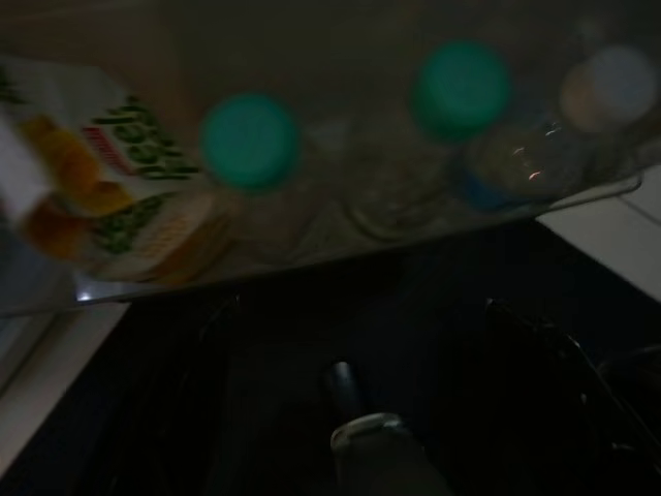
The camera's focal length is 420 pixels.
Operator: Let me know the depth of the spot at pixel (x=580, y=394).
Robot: approx. 0.073m
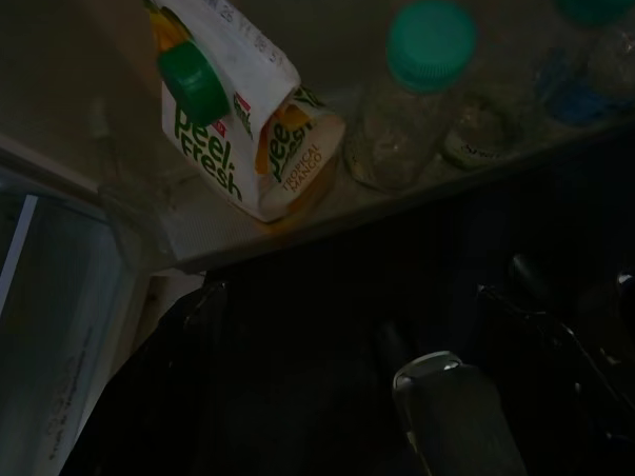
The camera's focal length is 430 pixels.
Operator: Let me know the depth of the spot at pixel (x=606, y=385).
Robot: approx. 0.068m
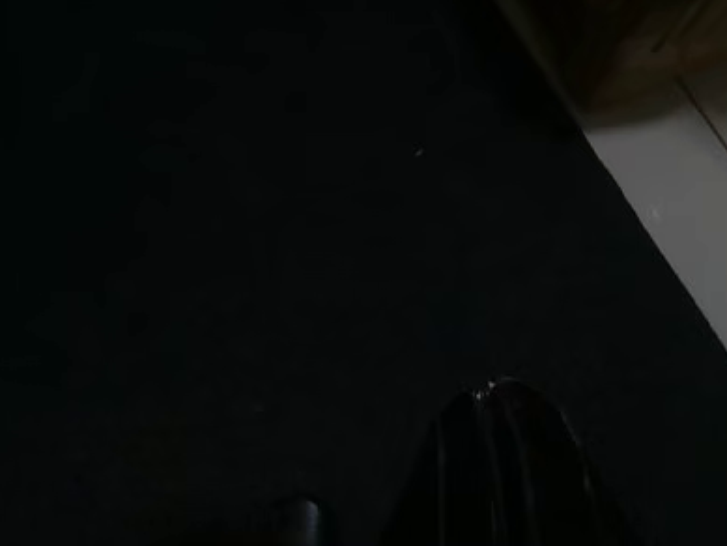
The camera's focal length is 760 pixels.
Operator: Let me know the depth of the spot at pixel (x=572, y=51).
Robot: approx. 0.606m
